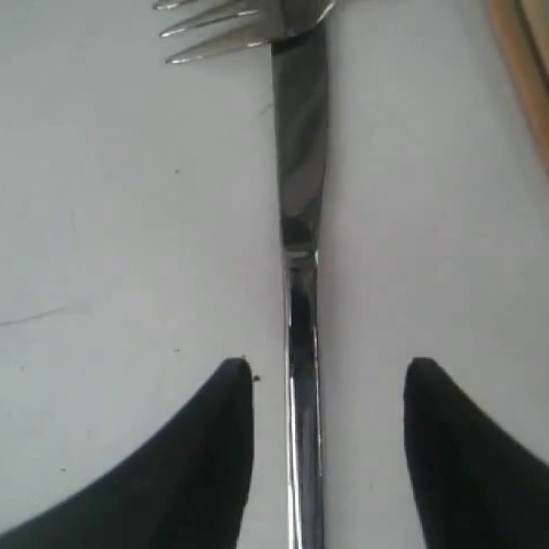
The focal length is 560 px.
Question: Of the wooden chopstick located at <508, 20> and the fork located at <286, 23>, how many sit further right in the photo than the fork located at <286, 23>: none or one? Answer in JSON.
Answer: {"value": "one"}

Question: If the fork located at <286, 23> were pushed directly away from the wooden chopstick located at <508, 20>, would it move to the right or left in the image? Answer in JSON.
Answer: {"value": "left"}

